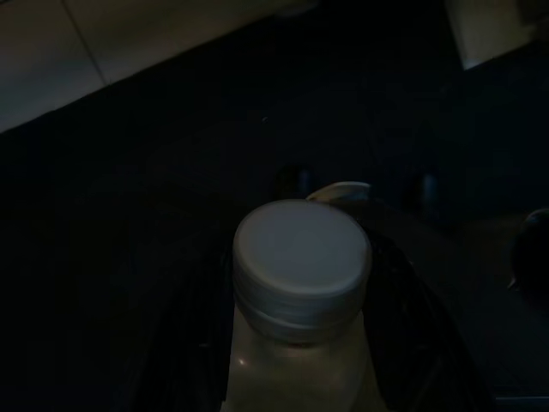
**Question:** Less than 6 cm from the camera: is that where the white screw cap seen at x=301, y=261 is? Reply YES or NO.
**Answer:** NO.

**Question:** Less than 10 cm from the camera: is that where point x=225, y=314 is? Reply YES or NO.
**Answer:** YES.

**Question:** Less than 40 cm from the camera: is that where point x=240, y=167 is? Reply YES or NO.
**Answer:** NO.

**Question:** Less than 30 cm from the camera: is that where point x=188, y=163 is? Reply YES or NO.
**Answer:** NO.

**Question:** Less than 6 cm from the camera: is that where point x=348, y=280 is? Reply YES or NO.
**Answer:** NO.

